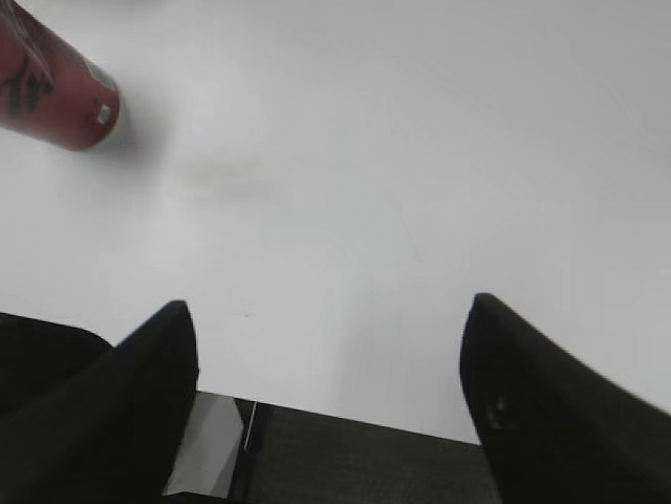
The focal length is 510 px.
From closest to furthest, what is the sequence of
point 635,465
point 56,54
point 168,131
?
point 635,465 → point 56,54 → point 168,131

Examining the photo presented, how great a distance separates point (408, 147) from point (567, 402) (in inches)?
11.14

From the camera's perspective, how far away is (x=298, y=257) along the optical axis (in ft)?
1.120

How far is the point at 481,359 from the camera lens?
11.0cm

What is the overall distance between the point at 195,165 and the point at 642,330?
0.323 m

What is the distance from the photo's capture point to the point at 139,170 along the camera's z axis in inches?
13.22

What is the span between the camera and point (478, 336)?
0.111 meters

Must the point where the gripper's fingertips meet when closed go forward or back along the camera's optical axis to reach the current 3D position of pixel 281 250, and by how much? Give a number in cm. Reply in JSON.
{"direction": "forward", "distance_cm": 22.0}

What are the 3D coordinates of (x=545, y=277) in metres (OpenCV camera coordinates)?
(0.142, 0.031, 0.352)

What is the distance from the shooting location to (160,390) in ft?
0.317

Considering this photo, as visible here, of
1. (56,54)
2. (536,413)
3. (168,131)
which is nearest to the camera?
(536,413)

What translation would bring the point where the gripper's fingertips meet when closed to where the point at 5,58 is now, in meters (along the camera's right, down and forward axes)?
(-0.134, -0.096, 0.089)

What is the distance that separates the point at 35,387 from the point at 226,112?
217mm

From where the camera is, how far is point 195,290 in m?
0.337

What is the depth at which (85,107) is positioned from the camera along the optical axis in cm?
28.8

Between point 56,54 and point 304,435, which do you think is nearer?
point 56,54

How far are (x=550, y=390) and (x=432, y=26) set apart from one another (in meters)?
0.315

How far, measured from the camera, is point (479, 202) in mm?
350

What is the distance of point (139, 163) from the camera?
336 millimetres

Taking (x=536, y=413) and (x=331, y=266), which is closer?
(x=536, y=413)

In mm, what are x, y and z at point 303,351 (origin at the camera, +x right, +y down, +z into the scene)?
(-23, 78, 340)

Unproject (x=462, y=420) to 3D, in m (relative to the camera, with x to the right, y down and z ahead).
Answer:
(0.084, 0.125, 0.346)

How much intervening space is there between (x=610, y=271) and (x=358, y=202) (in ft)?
0.591

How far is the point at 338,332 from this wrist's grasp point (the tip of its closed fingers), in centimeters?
22.5

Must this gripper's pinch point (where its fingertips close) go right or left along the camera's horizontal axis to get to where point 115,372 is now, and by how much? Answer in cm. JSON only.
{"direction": "left", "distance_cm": 3.6}

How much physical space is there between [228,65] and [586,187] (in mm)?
256
